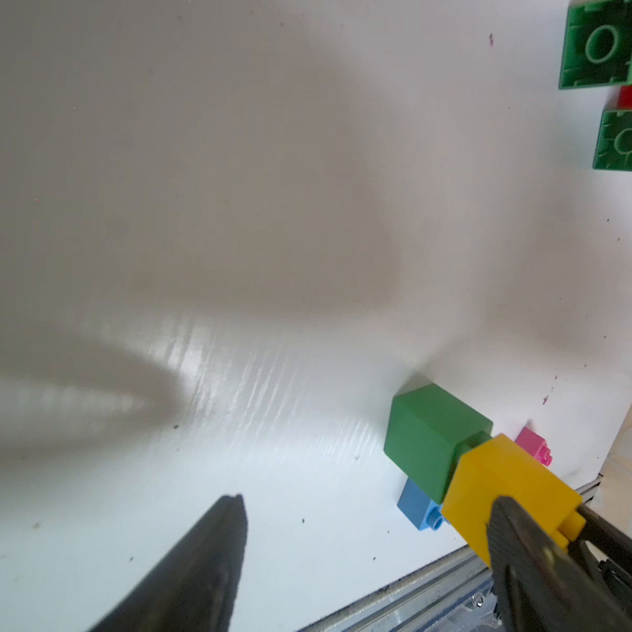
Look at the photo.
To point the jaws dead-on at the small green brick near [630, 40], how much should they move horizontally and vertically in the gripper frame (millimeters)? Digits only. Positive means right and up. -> [+114, +119]
